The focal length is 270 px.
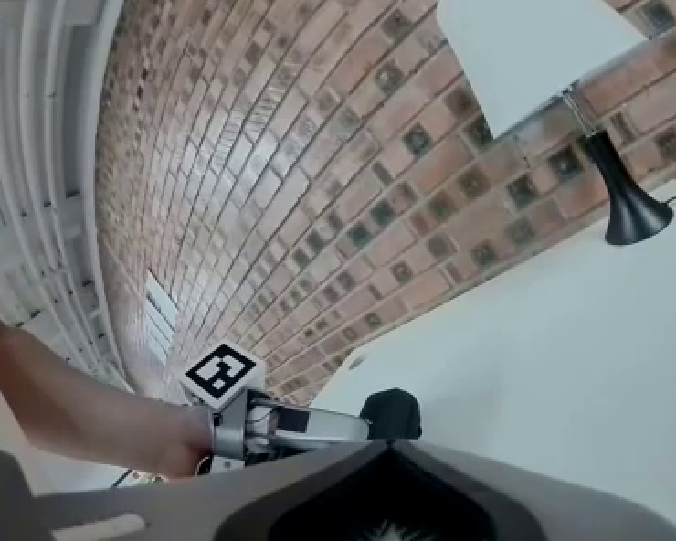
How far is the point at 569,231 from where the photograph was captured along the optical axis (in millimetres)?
359

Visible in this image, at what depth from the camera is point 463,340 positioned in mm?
357

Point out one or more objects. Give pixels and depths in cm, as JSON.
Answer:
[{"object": "case", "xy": [390, 413], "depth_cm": 22.6}]

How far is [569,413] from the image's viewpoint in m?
0.138

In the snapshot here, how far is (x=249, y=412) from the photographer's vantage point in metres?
0.219

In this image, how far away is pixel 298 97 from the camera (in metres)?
0.554

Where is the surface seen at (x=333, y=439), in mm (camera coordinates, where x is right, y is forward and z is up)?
(-8, 201, -136)

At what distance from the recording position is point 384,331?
0.675 metres

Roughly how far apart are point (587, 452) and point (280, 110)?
731 millimetres

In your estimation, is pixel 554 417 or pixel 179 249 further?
pixel 179 249

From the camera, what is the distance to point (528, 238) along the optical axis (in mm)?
406

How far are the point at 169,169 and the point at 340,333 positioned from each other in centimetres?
83.0

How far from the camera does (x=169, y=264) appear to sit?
121.3cm

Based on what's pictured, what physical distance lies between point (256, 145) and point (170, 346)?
1.669m

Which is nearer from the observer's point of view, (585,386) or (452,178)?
(585,386)

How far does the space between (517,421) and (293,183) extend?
628 millimetres

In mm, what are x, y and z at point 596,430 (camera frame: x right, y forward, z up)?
(162, 110, -100)

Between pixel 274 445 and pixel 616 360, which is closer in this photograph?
pixel 616 360
